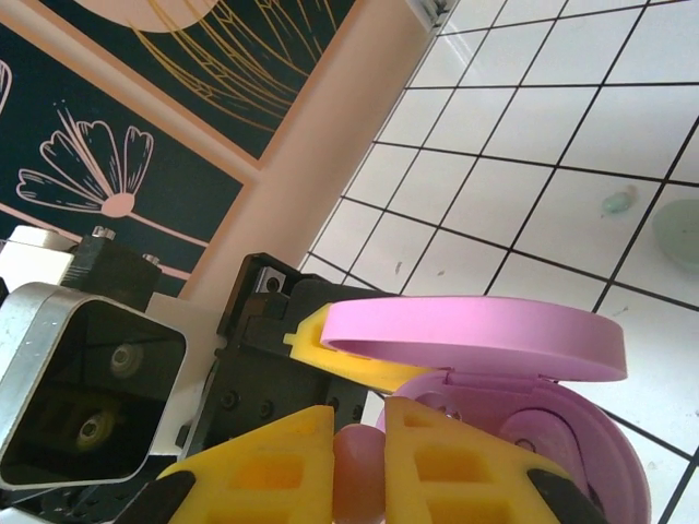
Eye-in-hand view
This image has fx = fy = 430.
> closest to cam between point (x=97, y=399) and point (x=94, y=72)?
point (x=97, y=399)
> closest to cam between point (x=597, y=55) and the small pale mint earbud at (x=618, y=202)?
the small pale mint earbud at (x=618, y=202)
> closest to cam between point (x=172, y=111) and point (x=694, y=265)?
point (x=694, y=265)
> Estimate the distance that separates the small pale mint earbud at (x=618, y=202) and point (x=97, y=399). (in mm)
415mm
